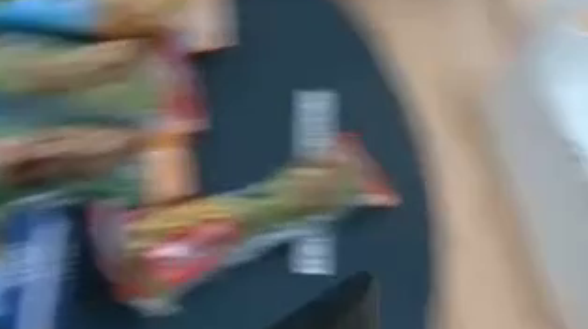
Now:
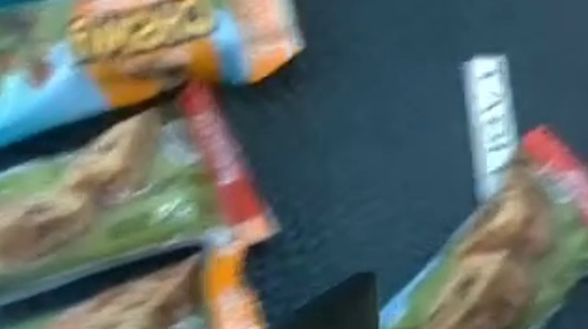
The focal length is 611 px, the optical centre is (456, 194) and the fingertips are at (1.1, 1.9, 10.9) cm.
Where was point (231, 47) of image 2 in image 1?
[194, 27]
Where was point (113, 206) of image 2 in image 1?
[103, 82]
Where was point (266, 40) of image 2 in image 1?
[216, 31]
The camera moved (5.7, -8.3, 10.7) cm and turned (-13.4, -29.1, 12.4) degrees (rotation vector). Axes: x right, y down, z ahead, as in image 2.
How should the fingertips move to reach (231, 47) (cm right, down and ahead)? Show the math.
In image 1: (194, 27)
Lens distortion: small
With the camera's turn undone = (194, 27) rotated by (13.4, 29.1, -12.4) degrees = (466, -88)
Disparity in x = 466 - 231 = 235 px
Pixels from centre = 466 - 456 = 10 px
Depth = (focal length · move right - pixels from centre · move ahead) / disparity = (611 · 5.7 - 10 · 10.7) / 235 = (3482.7 - 107) / 235 = 3375.7 / 235 = 14.4 cm
Right of the camera = (x - centre x) · depth / focal length = (231 - 456) · 14.4 / 611 = -5.3 cm
Down from the camera = (y - centre y) · depth / focal length = (47 - 194) · 14.4 / 611 = -3.5 cm
Offset = (right, down, depth) - fingertips = (-5.3, -3.5, 14.4) - (1.1, 1.9, 10.9) = (-6.4, -5.4, 3.5) cm
Would closing now pinch that exact spot? no
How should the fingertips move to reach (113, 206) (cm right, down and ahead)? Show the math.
In image 1: (103, 82)
Lens distortion: small
With the camera's turn undone = (103, 82) rotated by (13.4, 29.1, -12.4) degrees = (408, -6)
Disparity in x = 408 - 113 = 295 px
Pixels from centre = 408 - 456 = -48 px
Depth = (focal length · move right - pixels from centre · move ahead) / disparity = (611 · 5.7 - (-48) · 10.7) / 295 = (3482.7 - (-513.6)) / 295 = 3996.3 / 295 = 13.5 cm
Right of the camera = (x - centre x) · depth / focal length = (113 - 456) · 13.5 / 611 = -7.6 cm
Down from the camera = (y - centre y) · depth / focal length = (206 - 194) · 13.5 / 611 = 0.3 cm
Offset = (right, down, depth) - fingertips = (-7.6, 0.3, 13.5) - (1.1, 1.9, 10.9) = (-8.7, -1.6, 2.6) cm
Would closing now pinch that exact spot? no
